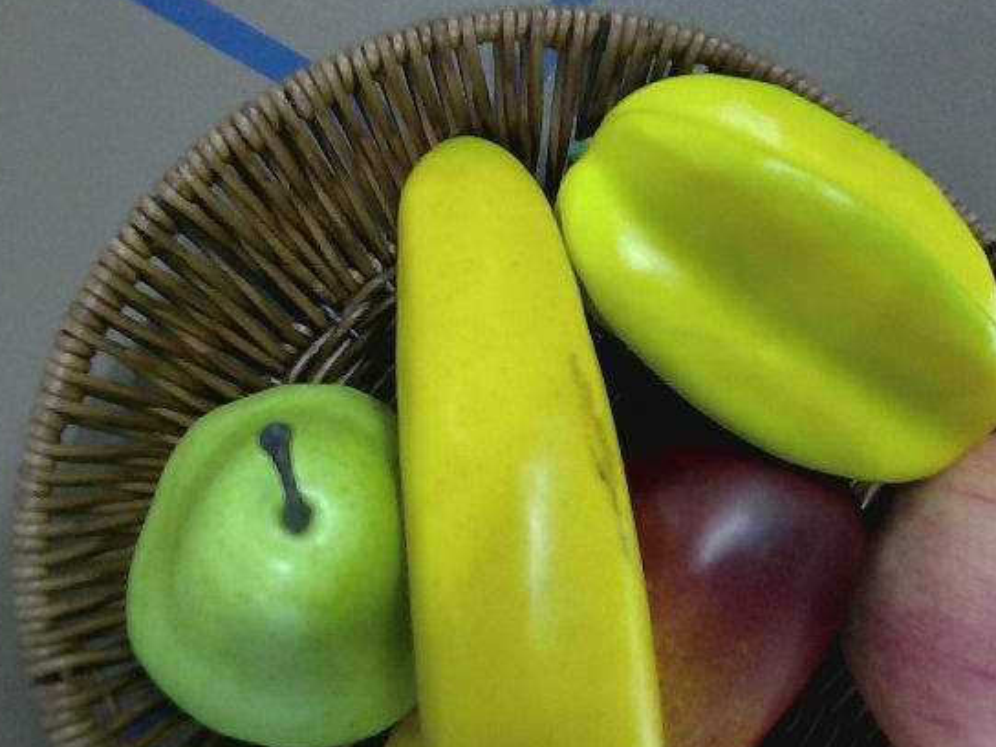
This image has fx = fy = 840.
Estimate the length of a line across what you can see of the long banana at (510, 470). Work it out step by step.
Real size ≈ 3.6 cm
Opposite edges: (404, 479), (619, 461)
Apparent size = √((619 - 404)² + (479 - 461)²) = 216 px
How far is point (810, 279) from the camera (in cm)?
15.8
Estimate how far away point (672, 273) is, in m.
0.165
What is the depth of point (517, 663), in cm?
11.9
